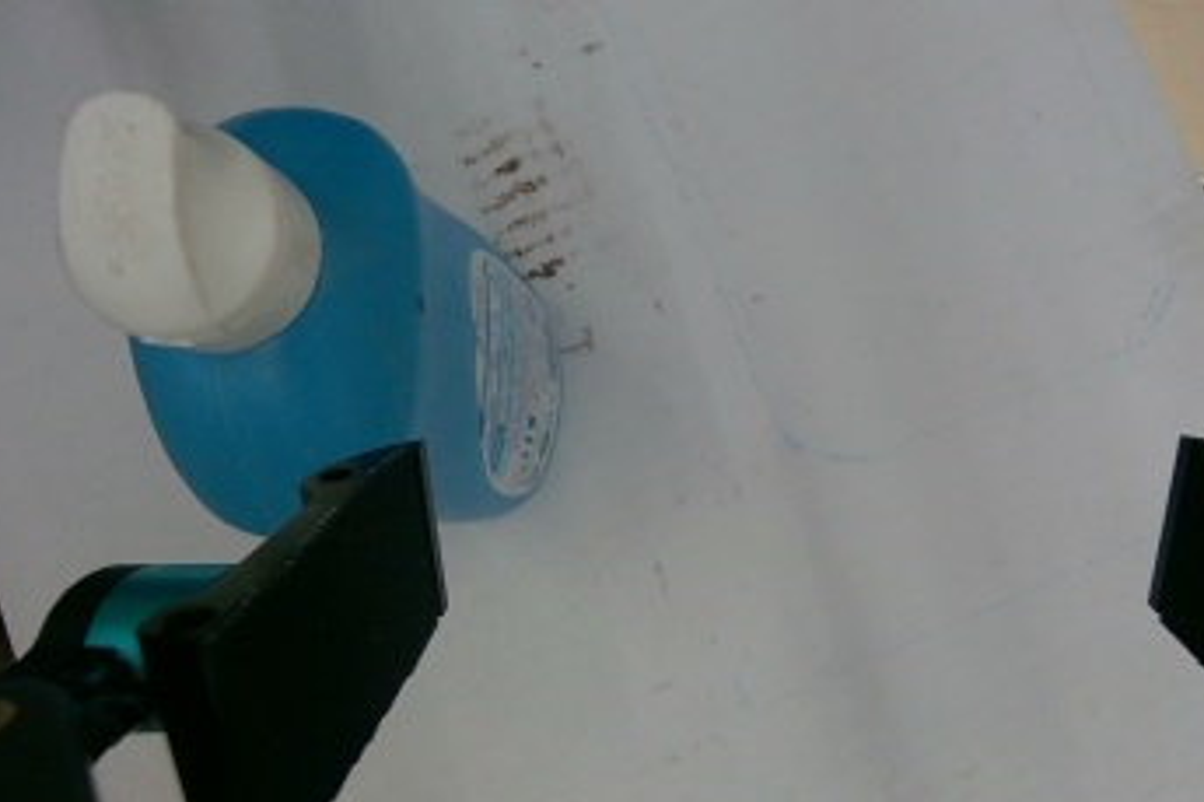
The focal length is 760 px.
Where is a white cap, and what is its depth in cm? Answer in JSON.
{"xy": [190, 243], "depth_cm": 10.5}
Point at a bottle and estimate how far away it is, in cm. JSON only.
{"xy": [330, 316], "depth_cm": 12.8}
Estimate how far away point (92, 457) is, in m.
0.292
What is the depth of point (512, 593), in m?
0.290
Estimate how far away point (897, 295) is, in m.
0.303
